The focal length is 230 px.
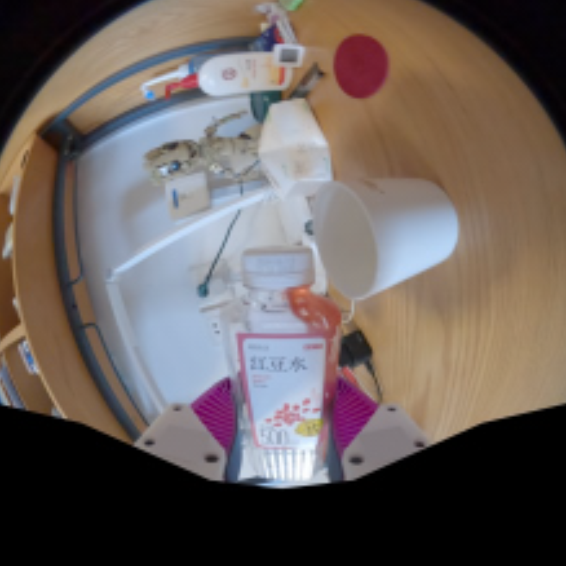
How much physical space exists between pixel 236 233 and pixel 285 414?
403 millimetres

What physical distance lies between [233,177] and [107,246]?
0.332 metres

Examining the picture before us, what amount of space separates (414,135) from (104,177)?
23.77 inches

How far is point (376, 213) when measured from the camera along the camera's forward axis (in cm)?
10.2

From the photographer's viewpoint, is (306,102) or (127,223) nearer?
(306,102)

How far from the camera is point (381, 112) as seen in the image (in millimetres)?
143

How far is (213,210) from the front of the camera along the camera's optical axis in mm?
369

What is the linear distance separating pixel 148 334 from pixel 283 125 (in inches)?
18.73

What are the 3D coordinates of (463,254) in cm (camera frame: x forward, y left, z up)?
(12.4, -13.2, 2.1)

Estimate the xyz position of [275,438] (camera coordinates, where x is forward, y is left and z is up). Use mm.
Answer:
(107, 4, -89)

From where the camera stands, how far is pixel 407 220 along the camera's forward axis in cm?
10.7

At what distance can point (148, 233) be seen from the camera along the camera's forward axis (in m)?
0.412

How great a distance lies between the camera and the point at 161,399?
338 millimetres

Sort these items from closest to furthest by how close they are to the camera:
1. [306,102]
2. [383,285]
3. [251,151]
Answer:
[383,285], [306,102], [251,151]

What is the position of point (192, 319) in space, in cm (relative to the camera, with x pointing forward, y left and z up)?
(45.0, 19.2, -7.7)

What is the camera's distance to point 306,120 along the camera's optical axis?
0.764 ft

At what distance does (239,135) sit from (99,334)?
427 mm

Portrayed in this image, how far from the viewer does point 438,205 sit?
11.6cm

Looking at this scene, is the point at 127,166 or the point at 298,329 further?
the point at 127,166

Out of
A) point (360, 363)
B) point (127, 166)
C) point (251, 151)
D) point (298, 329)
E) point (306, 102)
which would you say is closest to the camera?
point (298, 329)

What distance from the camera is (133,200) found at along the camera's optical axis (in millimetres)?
394

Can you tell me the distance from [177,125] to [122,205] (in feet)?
0.754
